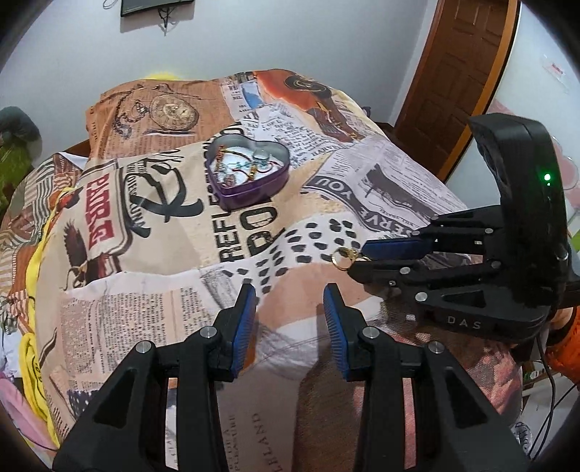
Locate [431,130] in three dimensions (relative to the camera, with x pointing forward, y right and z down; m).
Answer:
(1.528, 1.244, -0.913)

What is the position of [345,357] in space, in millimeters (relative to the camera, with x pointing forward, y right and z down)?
(66, 19, 42)

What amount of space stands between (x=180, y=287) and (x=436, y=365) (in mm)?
186

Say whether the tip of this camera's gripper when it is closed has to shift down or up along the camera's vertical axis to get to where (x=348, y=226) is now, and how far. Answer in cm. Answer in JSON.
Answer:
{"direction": "up", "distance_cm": 4.2}

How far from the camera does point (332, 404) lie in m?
0.092

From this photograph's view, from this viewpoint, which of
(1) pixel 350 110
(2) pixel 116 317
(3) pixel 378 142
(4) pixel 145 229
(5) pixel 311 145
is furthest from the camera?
(1) pixel 350 110

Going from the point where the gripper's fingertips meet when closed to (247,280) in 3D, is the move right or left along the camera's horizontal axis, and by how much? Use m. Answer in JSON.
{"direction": "left", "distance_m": 0.036}

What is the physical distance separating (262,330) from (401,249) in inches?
4.70

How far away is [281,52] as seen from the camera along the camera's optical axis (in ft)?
3.490

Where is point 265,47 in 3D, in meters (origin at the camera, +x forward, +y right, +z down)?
(1.001, -0.150, -1.132)

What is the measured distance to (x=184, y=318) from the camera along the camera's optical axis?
0.150 metres

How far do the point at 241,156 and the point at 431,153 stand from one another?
1.987 metres

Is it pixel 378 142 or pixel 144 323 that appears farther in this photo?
pixel 378 142

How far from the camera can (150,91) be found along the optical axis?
38.2 cm

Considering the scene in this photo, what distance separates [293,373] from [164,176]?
0.251 metres

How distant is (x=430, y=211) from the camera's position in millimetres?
266

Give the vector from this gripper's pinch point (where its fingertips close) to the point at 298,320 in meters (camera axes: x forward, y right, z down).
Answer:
(0.000, 0.005, 0.019)

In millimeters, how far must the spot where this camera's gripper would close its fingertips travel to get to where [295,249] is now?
49

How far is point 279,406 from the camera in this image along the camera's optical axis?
9.4 centimetres

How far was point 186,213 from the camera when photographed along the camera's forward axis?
0.222 metres

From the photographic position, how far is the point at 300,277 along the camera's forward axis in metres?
0.156

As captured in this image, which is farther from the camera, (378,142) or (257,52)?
(257,52)

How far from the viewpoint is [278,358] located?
116mm

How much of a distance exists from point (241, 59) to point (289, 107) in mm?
986

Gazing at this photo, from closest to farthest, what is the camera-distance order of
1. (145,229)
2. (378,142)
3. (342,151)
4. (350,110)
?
(145,229) < (342,151) < (378,142) < (350,110)

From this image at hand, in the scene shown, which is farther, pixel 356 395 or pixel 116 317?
pixel 116 317

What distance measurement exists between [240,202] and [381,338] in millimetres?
199
